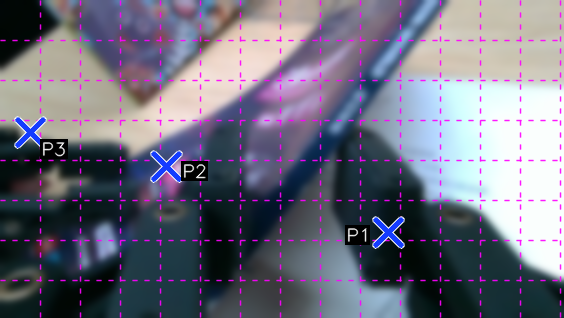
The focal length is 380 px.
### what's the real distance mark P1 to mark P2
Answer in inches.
7.2 inches.

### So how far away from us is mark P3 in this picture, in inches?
12.5 inches.

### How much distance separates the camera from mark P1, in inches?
3.1 inches.

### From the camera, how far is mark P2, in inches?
9.3 inches.

